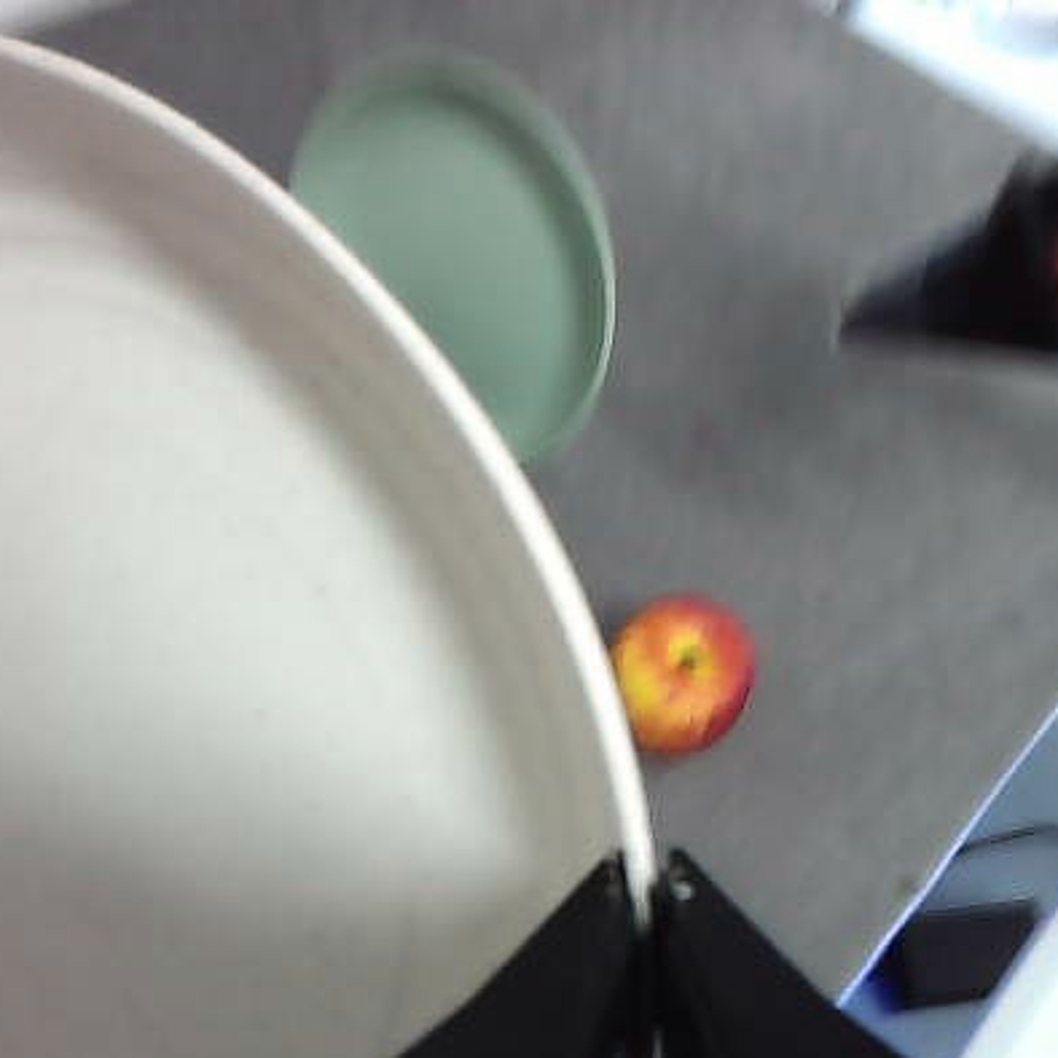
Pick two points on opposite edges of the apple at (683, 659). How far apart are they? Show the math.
Actual span ≈ 7.6 cm
Edges: (666, 596), (708, 744)
Span in pixels = √((708 - 666)² + (744 - 596)²) = 154 px
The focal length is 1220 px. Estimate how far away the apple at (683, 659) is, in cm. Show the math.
Depth = focal length × actual span / span in pixels = 1220 × 7.6 / 154 = 60.2 cm
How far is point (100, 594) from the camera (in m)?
0.163
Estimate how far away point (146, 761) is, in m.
0.165
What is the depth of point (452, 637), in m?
0.153
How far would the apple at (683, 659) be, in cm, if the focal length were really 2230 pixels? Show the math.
Depth = focal length × actual span / span in pixels = 2230 × 7.6 / 154 = 110.1 cm
